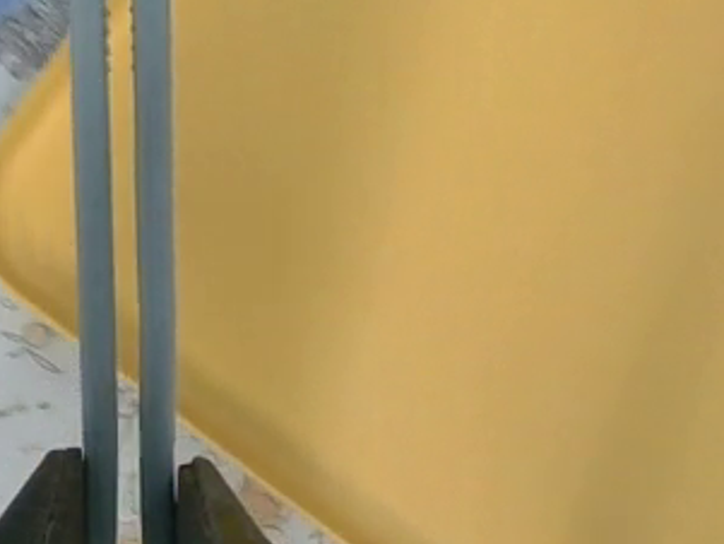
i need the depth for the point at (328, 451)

33.4cm

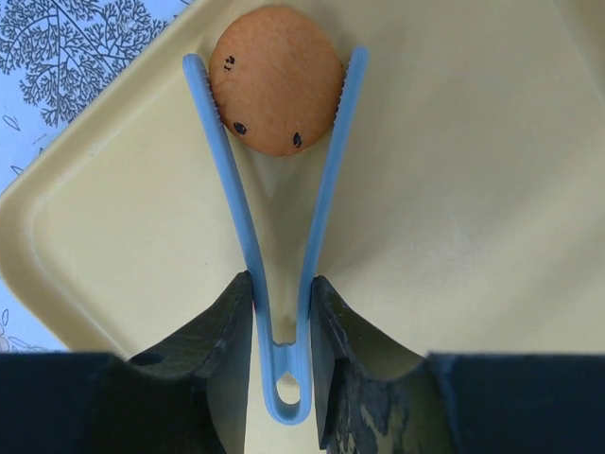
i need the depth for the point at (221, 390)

7.0cm

